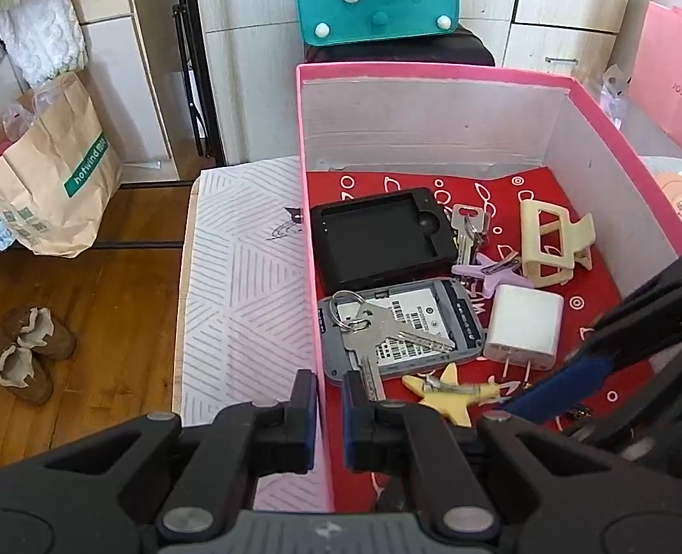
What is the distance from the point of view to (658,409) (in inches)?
4.45

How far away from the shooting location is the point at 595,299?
27.9 cm

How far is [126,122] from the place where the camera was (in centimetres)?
114.8

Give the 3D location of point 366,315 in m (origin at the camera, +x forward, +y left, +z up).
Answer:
(0.282, -0.015, -0.023)

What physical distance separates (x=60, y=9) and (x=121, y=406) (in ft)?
2.95

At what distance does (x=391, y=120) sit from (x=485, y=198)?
0.09 m

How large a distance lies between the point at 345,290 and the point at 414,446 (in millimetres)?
207

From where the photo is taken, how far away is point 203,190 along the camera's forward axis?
355mm

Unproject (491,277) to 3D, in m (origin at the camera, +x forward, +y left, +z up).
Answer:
(0.289, -0.094, 0.000)

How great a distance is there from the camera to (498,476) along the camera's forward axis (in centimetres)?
7.7

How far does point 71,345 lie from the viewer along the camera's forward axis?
3.301ft

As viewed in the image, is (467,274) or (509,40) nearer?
(467,274)

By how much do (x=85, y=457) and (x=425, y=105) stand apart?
12.01 inches

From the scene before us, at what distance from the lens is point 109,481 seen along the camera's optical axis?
2.50 inches

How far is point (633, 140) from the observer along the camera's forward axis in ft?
3.45

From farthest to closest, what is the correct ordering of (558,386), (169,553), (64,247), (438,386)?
(64,247) → (438,386) → (558,386) → (169,553)

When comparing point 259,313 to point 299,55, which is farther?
point 299,55

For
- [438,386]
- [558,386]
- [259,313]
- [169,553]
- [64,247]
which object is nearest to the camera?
[169,553]

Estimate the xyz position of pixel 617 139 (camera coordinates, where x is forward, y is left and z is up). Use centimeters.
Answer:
(26.5, -18.1, 8.9)

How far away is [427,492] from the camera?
6.6 cm

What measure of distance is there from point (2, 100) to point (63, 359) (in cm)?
71.5

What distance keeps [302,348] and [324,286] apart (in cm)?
4.5

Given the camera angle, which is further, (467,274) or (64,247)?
(64,247)
